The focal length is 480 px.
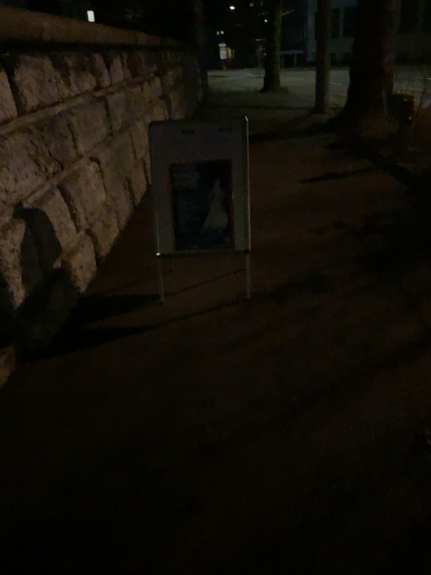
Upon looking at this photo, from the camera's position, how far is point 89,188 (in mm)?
3949

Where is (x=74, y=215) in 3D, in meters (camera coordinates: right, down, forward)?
(-1.03, -0.48, 3.51)

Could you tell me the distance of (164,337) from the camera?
291cm

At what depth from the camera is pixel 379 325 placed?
286 cm

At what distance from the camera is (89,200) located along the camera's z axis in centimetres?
392

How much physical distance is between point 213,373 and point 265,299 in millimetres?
948

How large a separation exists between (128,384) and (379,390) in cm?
124

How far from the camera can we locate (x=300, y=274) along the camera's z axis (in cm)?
366

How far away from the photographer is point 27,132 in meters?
2.85

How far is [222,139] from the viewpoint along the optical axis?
10.3 ft

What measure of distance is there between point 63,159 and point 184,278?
48.2 inches

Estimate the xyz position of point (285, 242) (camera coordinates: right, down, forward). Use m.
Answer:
(0.63, -0.35, 4.30)

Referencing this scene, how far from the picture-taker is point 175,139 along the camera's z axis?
3.15m

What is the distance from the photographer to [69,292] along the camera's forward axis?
3.20m

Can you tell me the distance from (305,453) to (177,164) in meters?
2.00

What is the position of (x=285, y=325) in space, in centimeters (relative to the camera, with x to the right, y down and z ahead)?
(43, 27, 295)

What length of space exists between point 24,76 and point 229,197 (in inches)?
57.9

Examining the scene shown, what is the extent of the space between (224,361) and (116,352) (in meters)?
0.64
